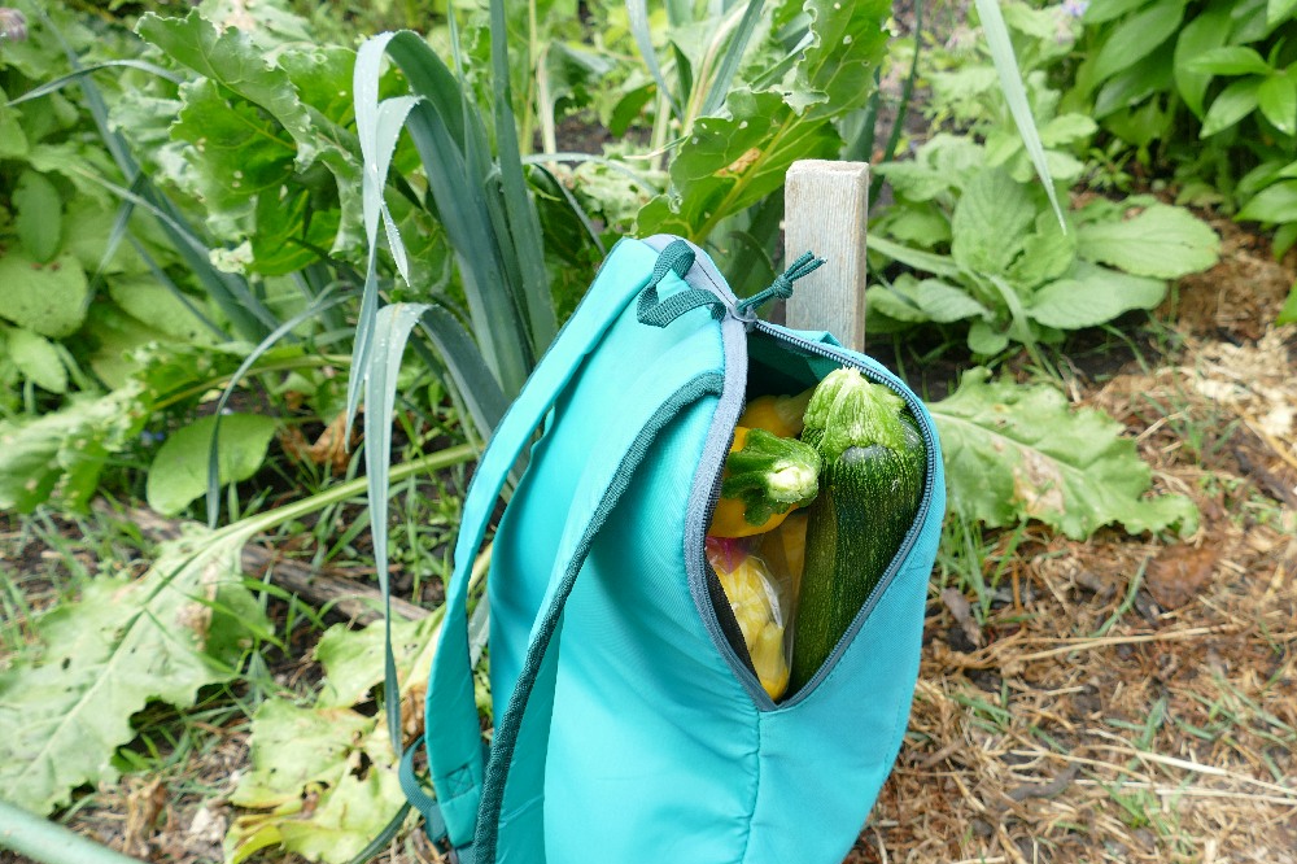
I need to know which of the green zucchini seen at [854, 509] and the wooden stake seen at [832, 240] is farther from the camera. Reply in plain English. The wooden stake is the farther one.
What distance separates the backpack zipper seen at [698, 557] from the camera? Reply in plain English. Looks like 0.590 m.
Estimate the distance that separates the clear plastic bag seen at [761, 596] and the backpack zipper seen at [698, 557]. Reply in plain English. Best guess: 0.103 m.
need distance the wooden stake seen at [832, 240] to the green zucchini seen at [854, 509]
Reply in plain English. About 0.249 m, straight-line.
